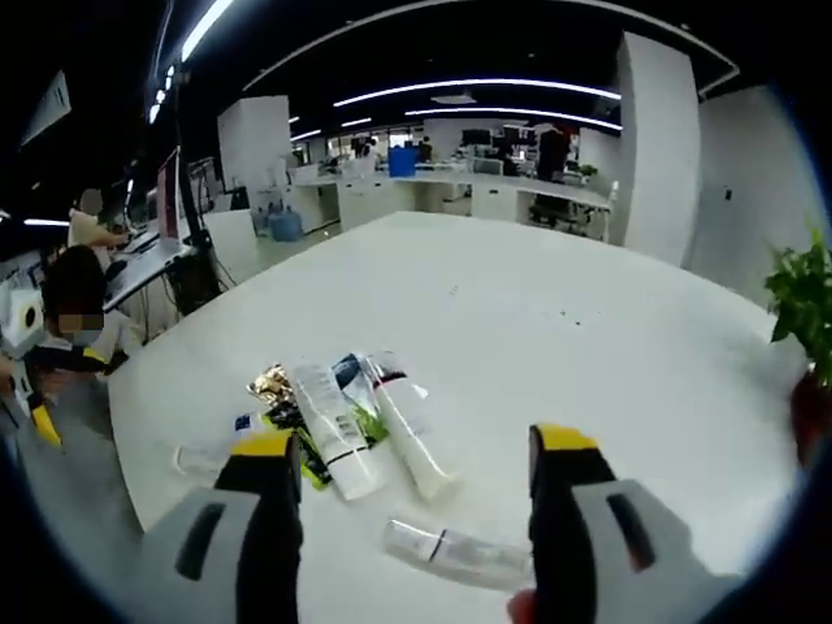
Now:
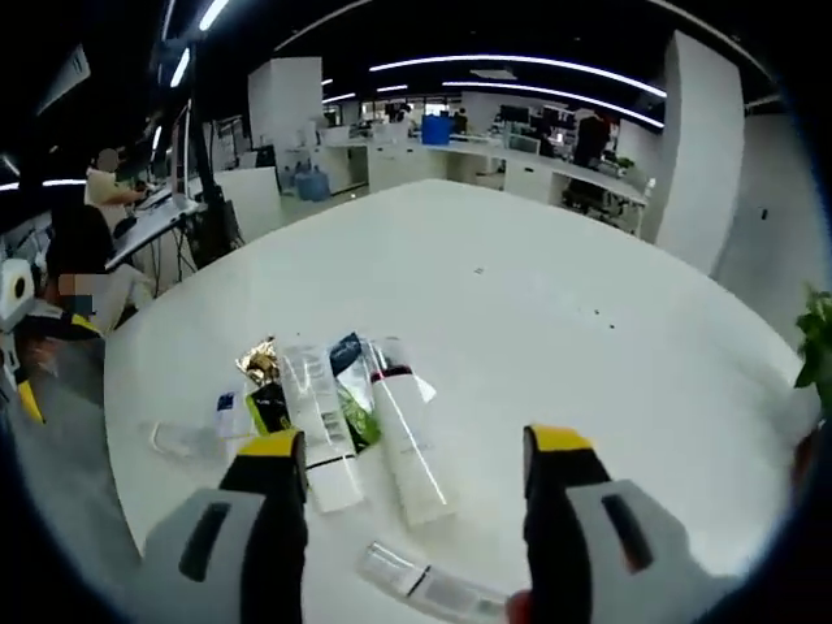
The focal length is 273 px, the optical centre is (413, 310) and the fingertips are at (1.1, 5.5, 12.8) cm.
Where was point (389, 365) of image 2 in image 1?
[386, 373]
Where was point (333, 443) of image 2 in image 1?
[346, 440]
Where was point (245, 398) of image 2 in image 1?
[260, 417]
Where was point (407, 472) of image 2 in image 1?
[413, 455]
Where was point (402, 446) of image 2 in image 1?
[406, 433]
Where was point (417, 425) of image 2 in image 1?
[414, 416]
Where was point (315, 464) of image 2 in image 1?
[333, 459]
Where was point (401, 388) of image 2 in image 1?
[398, 391]
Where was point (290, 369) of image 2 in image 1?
[300, 387]
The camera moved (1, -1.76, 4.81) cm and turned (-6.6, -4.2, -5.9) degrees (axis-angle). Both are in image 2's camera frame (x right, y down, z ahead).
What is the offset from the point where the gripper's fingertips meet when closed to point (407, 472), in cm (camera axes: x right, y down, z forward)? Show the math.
Match in image 1: (413, 455)
Lens distortion: too large to triangulate
Depth ~ 15.6 cm
Right of the camera ~ -0.4 cm
Down from the camera ~ 10.6 cm
Offset = (right, down, depth) - fingertips = (-0.4, 10.6, 15.6) - (1.1, 5.5, 12.8) = (-1.5, 5.1, 2.8) cm
Is that point where the fingertips would close? no
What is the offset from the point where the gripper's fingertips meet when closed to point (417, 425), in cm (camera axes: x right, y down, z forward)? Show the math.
Match in image 1: (414, 416)
Lens distortion: small
Without the rotation = (414, 416) rotated by (6.6, 4.2, 5.9) degrees = (425, 382)
Parallax in y = 382 - 425 = -43 px
Pixels from centre = 382 - 310 = 72 px
Depth = (focal length * move down - pixels from centre * move ahead) / parallax = (273 * (-1.76) - 72 * 4.81) / (-43) = (-480.48 - 346.32) / (-43) = -826.8 / (-43) = 19.2 cm
Right of the camera ~ 0.3 cm
Down from the camera ~ 8.7 cm
Offset = (right, down, depth) - fingertips = (0.3, 8.7, 19.2) - (1.1, 5.5, 12.8) = (-0.8, 3.2, 6.4) cm
Is that point where the fingertips would close? no
